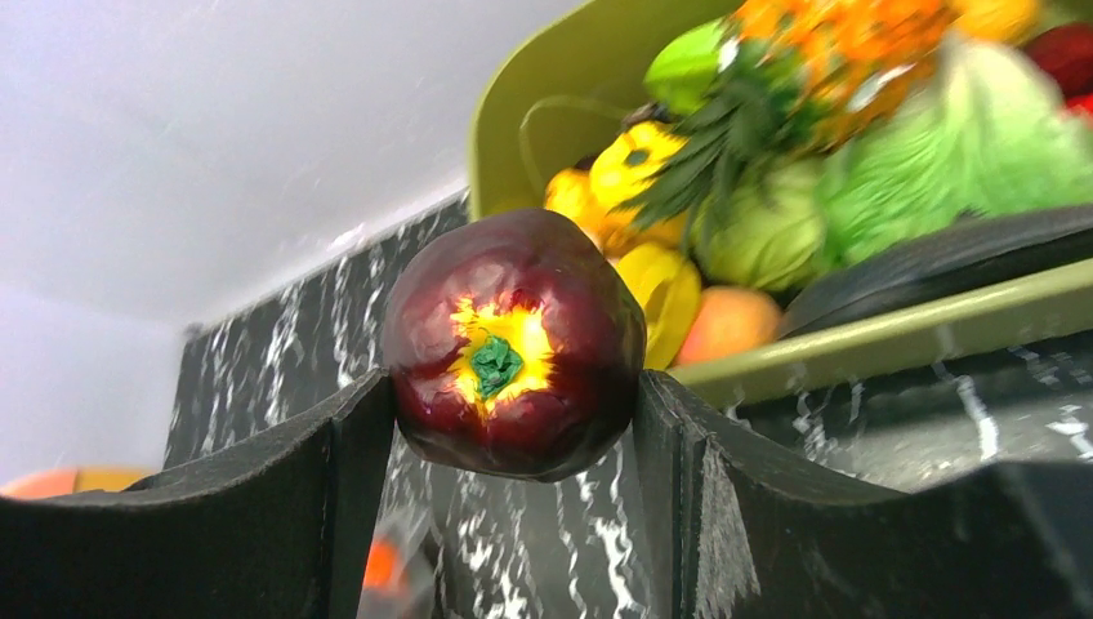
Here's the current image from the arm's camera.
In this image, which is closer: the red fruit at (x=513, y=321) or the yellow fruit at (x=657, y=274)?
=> The red fruit is closer to the camera.
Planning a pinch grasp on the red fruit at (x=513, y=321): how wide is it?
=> The red fruit at (x=513, y=321): about 2.4 inches.
